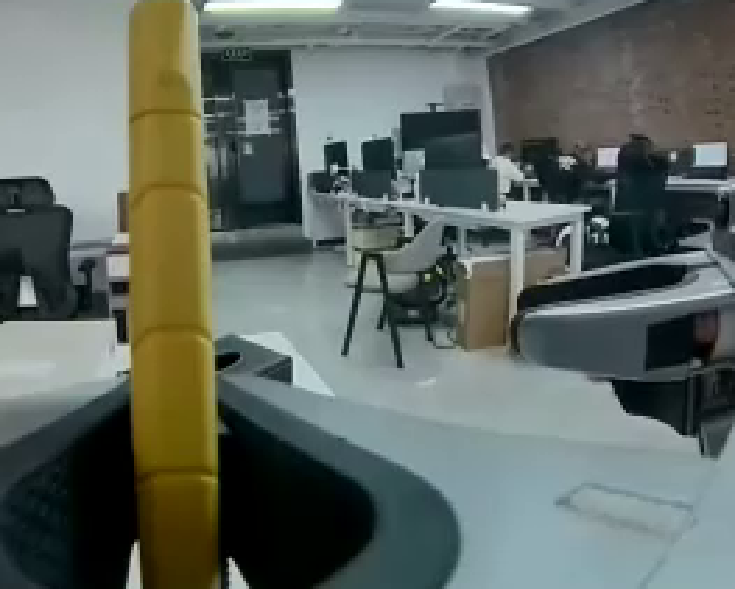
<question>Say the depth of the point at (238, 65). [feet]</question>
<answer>14.1</answer>
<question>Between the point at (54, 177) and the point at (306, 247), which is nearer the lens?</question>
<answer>point at (54, 177)</answer>
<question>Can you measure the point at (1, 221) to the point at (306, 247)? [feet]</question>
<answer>12.5</answer>
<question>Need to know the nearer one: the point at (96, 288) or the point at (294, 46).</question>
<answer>point at (96, 288)</answer>
